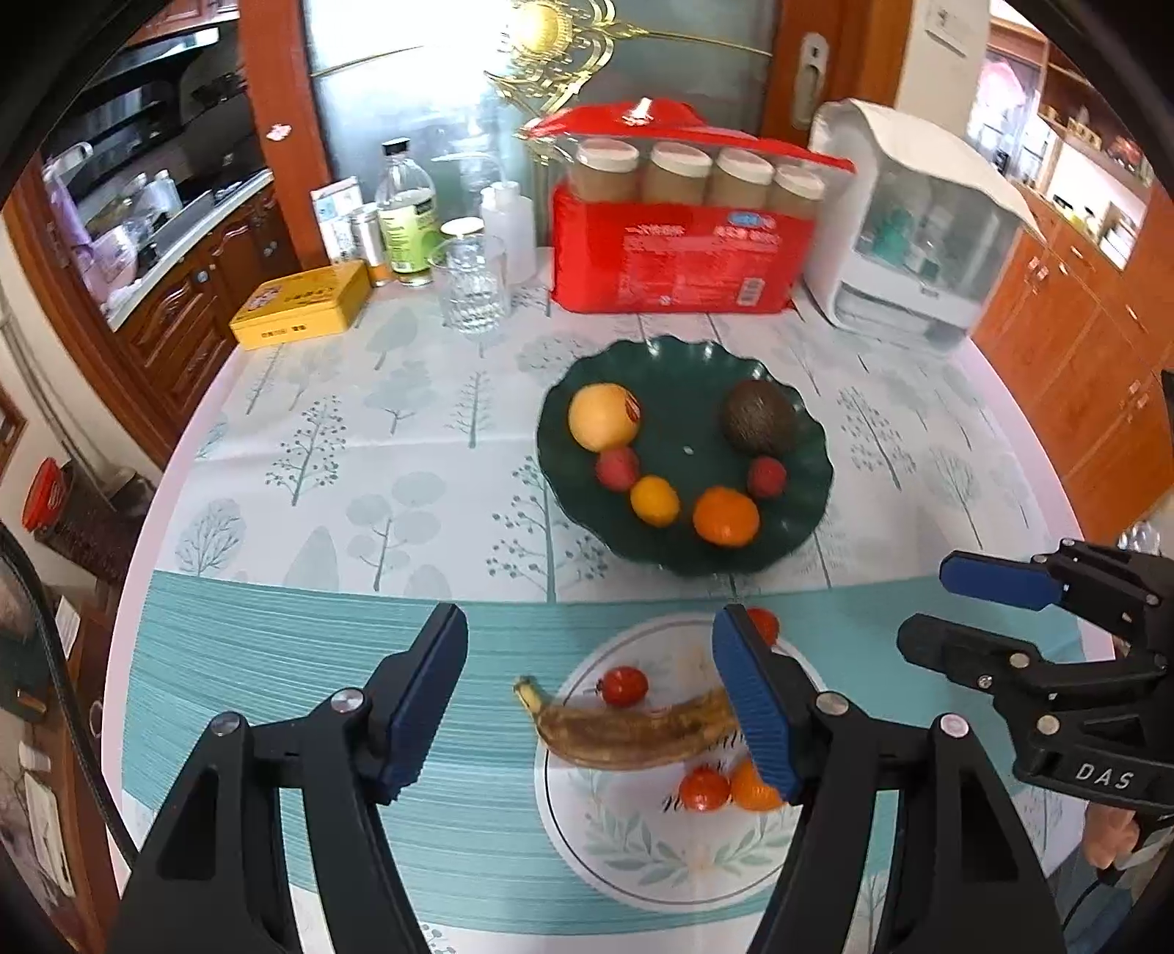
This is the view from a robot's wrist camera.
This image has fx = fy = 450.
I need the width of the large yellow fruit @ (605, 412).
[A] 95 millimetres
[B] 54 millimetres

B

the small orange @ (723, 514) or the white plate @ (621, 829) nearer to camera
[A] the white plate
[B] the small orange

A

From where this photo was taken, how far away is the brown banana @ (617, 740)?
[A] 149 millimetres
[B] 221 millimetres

B

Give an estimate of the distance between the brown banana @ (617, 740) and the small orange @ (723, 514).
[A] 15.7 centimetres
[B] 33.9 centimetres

A

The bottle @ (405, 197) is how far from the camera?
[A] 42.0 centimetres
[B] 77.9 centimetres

A

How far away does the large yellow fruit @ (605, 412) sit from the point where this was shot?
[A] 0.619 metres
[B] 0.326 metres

B

